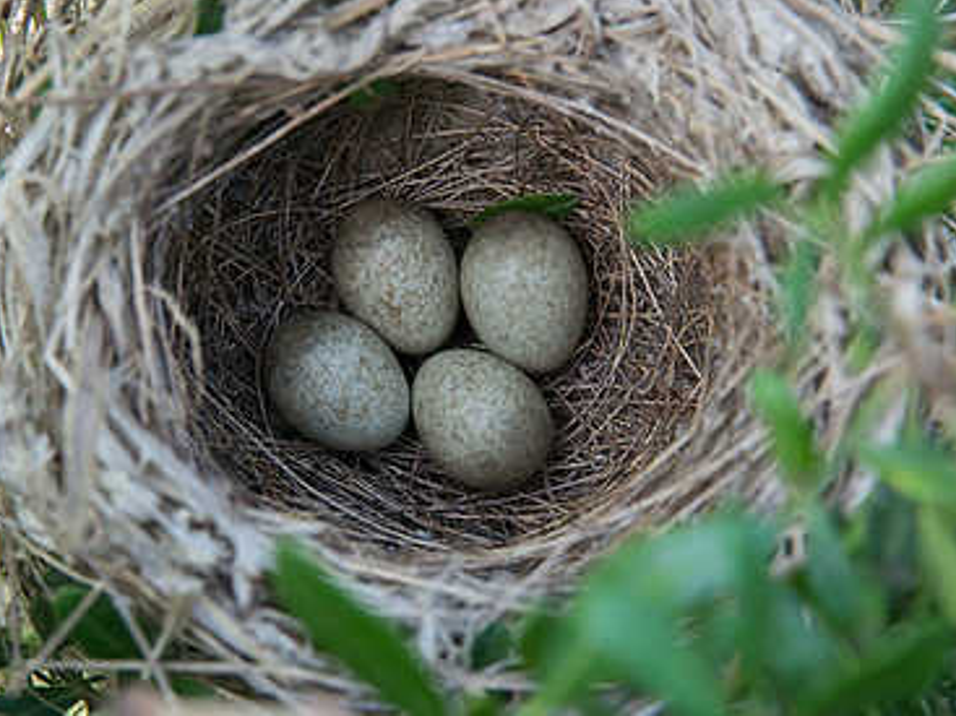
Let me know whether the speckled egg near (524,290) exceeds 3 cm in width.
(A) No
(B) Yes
A
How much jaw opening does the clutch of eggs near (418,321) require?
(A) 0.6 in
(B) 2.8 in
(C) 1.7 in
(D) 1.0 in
C
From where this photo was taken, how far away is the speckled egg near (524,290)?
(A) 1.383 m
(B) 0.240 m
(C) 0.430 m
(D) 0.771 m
B
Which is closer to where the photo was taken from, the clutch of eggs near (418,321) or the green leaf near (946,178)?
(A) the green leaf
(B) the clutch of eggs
A
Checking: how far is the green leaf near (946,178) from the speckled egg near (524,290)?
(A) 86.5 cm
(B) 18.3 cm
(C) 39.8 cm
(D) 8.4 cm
D
